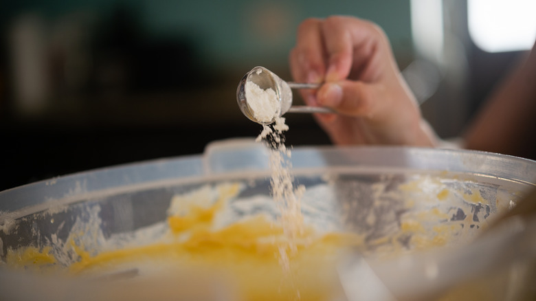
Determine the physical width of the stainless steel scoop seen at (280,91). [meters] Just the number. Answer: 0.033
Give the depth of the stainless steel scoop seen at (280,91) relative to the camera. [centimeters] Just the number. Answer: 49.4
